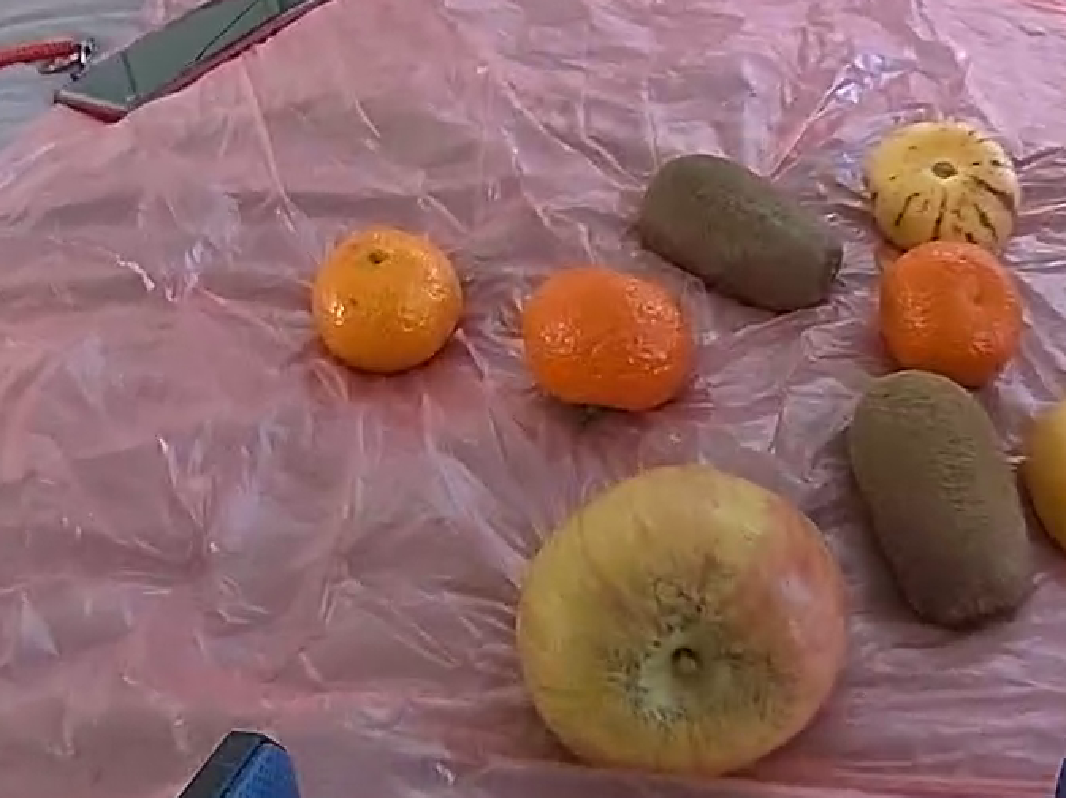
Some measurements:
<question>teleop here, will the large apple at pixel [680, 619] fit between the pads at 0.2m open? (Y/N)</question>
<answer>Y</answer>
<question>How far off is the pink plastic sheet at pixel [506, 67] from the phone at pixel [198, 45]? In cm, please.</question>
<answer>19.5cm</answer>
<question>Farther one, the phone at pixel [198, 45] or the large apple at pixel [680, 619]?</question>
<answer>the phone</answer>
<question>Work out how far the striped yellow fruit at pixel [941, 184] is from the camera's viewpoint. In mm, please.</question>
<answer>317mm</answer>
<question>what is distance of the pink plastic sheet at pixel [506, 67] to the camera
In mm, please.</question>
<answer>363mm</answer>
